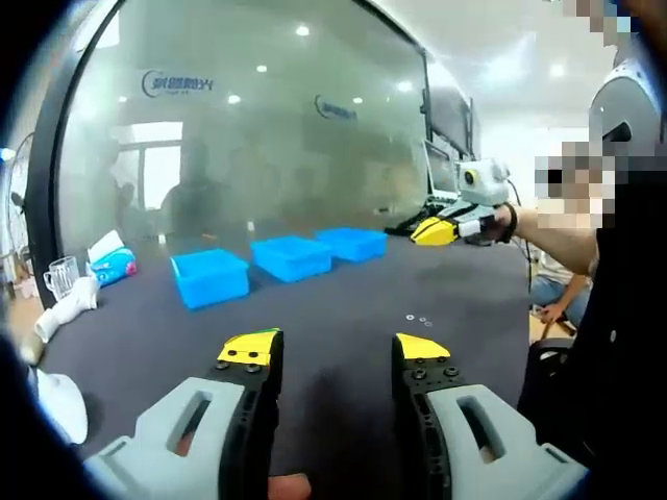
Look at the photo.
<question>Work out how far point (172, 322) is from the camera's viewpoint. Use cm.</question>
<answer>22.2 centimetres</answer>
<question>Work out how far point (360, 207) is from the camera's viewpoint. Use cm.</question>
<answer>99.4 centimetres</answer>
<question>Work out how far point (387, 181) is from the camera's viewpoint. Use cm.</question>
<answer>111.3 centimetres</answer>
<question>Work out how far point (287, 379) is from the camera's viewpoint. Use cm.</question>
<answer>16.2 centimetres</answer>
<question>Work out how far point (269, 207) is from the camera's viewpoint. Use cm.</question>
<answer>69.2 centimetres</answer>
